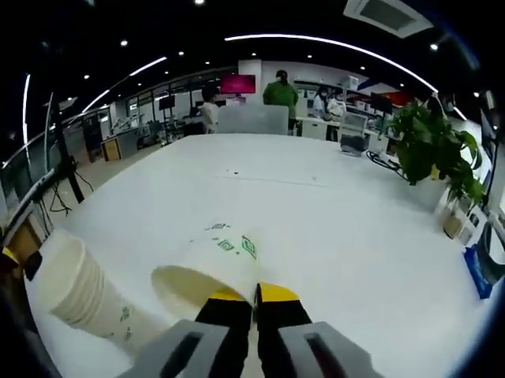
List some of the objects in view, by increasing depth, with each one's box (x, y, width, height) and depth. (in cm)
black cable: [366, 150, 42, 31]; 56.5 cm
white office chair: [219, 104, 70, 31]; 92.6 cm
pink display screen: [220, 74, 36, 20]; 228.7 cm

